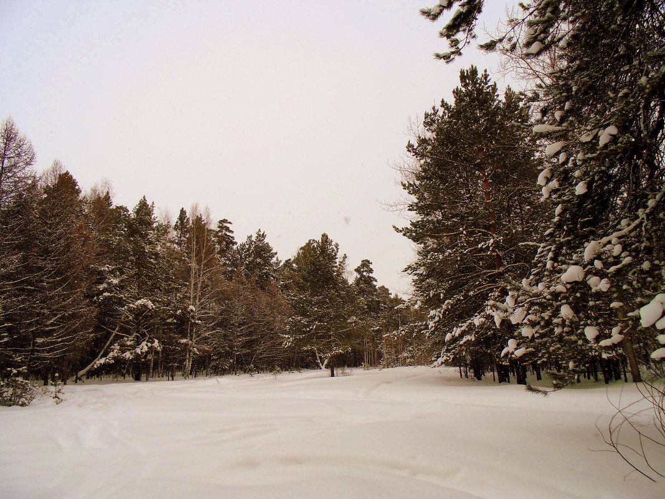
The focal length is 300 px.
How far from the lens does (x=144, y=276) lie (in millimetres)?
18906

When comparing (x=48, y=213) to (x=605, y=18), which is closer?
(x=605, y=18)

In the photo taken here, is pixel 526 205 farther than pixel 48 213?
No

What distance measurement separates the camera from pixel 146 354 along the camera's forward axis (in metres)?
18.2

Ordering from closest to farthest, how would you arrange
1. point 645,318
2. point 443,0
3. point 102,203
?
point 645,318
point 443,0
point 102,203

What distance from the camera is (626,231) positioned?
2619mm

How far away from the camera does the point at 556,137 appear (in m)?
4.20

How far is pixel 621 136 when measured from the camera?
2.72 m

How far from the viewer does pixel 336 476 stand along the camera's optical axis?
2.56 meters

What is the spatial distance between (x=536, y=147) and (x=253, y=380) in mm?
18278

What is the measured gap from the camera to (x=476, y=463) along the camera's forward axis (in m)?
2.80

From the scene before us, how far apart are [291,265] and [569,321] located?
4113cm

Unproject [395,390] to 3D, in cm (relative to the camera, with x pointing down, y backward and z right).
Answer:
(443, -949, 196)

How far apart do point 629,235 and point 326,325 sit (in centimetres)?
1839

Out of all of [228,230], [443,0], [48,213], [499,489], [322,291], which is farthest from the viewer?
[228,230]

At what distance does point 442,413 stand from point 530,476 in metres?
2.66

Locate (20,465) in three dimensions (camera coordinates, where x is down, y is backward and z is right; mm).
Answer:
(2282, -3205, -3308)

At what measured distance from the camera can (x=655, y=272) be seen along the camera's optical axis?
250 cm

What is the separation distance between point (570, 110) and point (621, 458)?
3.44 m

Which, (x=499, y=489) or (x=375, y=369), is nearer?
(x=499, y=489)

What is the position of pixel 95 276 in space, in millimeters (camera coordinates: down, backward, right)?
(1541, -17016, -13324)

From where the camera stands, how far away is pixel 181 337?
20.0 metres

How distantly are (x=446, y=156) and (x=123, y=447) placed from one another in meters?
10.8
